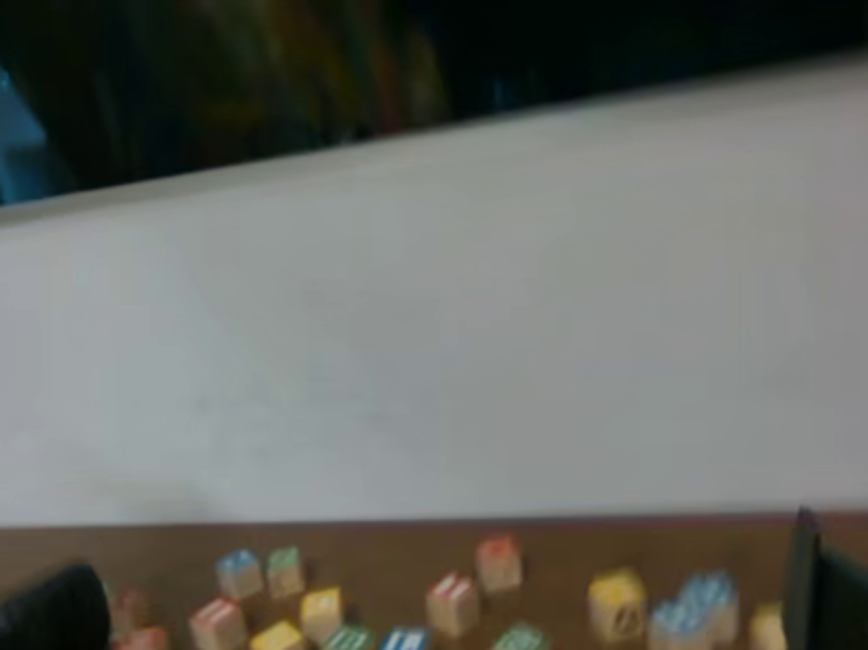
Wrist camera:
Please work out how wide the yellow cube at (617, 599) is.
4.0 cm
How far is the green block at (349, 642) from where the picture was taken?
48.6 cm
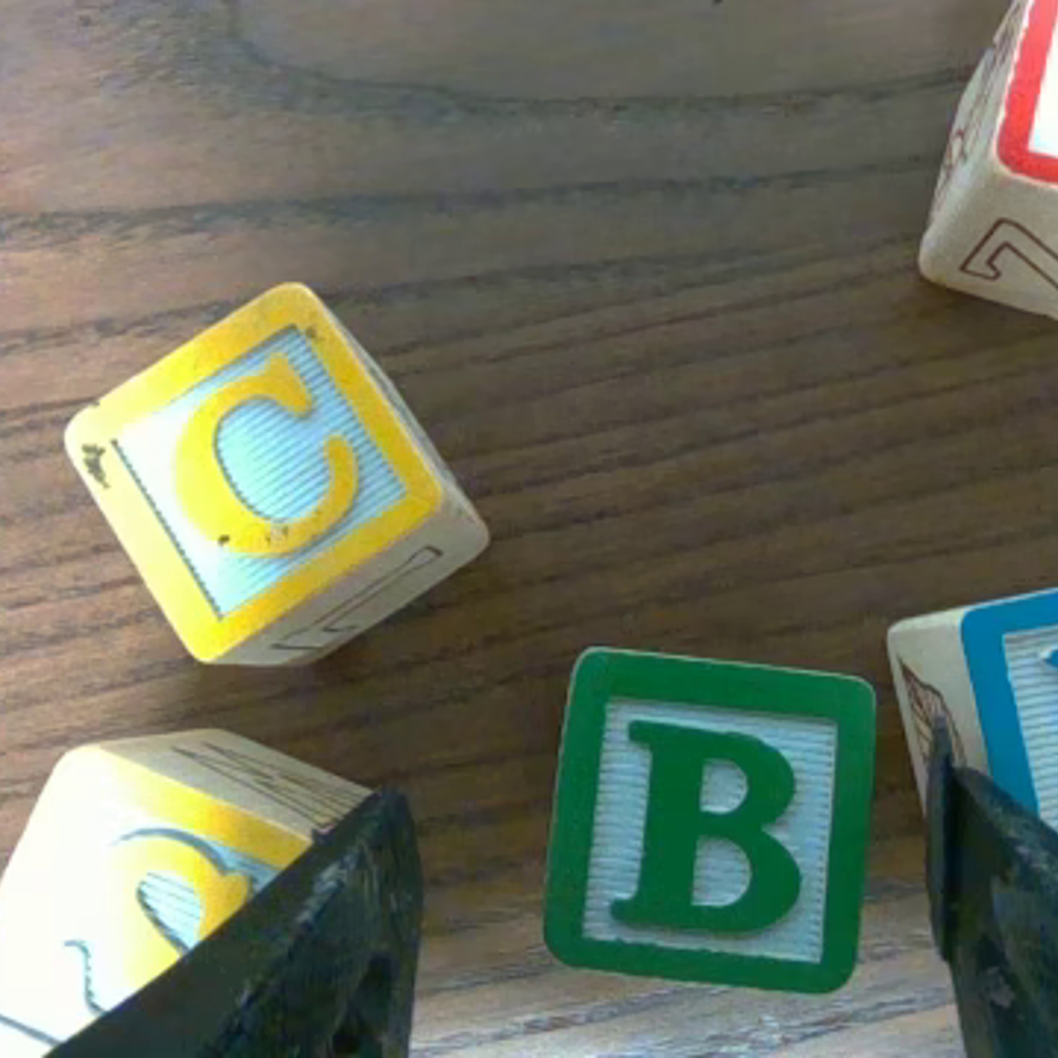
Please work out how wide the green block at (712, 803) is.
3.0 cm
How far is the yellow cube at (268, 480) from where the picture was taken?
9.7 cm
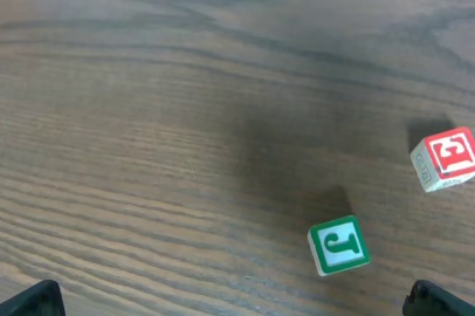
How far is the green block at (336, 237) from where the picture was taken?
23.4 cm
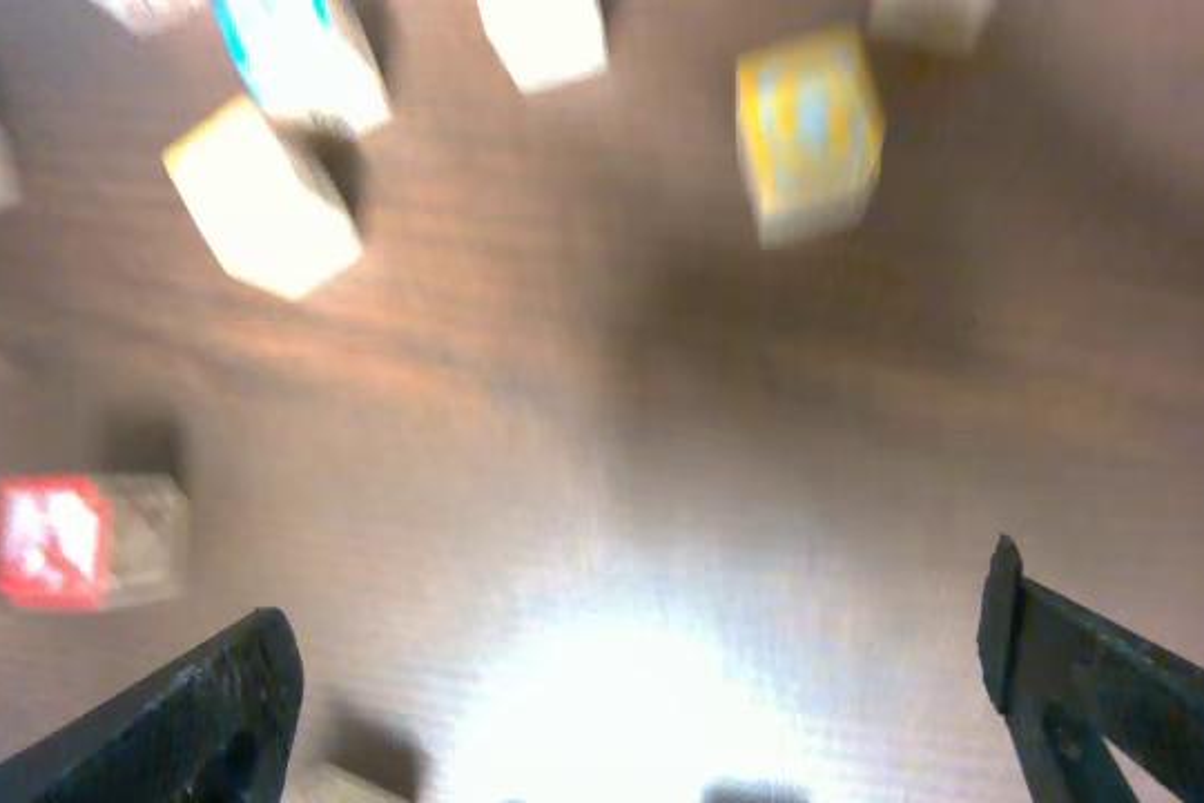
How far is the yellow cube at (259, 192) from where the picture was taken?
19.1 cm
